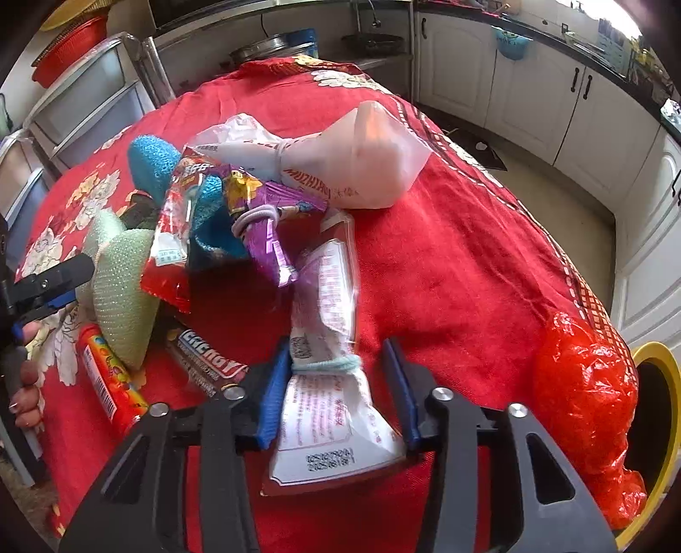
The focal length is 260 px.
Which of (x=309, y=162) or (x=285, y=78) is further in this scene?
(x=285, y=78)

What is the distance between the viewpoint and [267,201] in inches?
4.51

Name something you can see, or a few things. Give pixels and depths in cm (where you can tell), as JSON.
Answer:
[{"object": "white printed wrapper", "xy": [328, 340], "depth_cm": 9.8}, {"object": "yellow-rimmed bin", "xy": [664, 383]}, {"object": "bench", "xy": [468, 264], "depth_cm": 14.0}]

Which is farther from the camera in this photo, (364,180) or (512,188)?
(512,188)

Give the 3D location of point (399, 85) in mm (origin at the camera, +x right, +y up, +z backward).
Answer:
(346, 1101, -1150)

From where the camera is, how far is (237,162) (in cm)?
15.9

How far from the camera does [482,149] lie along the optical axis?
1.072 meters

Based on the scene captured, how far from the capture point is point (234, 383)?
10.6cm

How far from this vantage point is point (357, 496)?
0.273ft

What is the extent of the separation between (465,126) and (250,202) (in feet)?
4.907

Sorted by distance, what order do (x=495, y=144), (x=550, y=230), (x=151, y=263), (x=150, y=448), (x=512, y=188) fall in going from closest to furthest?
(x=150, y=448), (x=151, y=263), (x=550, y=230), (x=512, y=188), (x=495, y=144)

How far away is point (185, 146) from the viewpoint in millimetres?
158

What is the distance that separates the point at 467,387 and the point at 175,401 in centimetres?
15.0

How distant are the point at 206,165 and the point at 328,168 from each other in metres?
0.074

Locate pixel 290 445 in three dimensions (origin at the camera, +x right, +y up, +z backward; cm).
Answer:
(-1.6, -5.6, -7.4)

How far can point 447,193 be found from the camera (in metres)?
0.167

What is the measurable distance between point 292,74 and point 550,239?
0.434 m

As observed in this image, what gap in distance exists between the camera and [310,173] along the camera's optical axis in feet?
0.468
